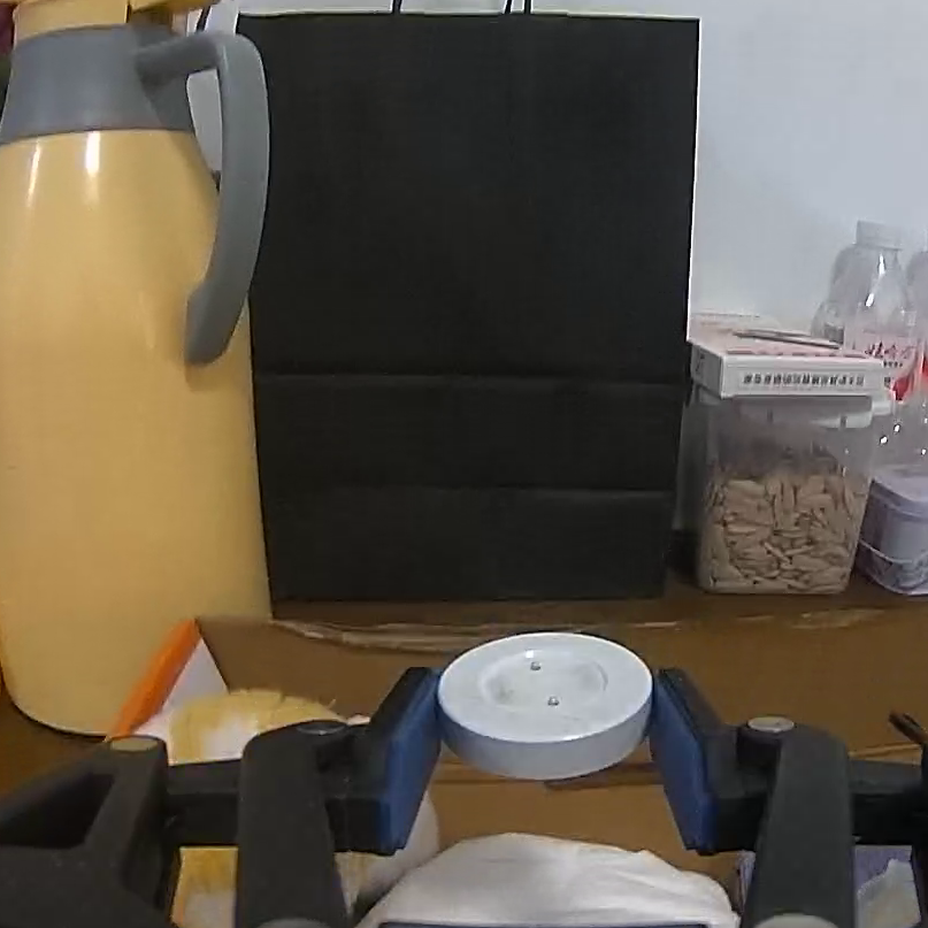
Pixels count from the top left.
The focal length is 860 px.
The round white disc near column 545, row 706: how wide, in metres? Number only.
0.033
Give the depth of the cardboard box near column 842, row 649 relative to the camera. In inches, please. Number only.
12.7
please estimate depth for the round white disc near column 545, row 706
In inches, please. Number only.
5.2
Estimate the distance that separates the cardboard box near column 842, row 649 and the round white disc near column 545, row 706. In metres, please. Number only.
0.226
